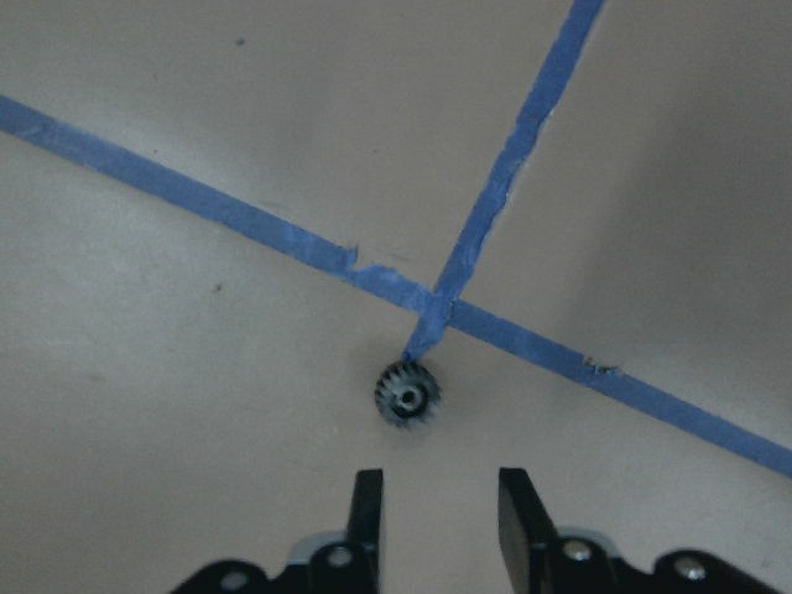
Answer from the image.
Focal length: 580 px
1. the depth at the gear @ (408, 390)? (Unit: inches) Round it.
The depth is 8 in.
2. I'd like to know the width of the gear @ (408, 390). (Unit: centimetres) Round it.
2 cm
